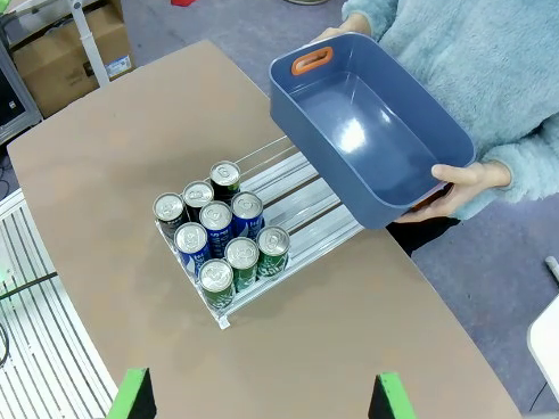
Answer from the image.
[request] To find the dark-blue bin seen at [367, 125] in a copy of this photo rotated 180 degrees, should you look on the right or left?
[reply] Left
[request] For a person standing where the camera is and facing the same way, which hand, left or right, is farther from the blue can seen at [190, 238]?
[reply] Right
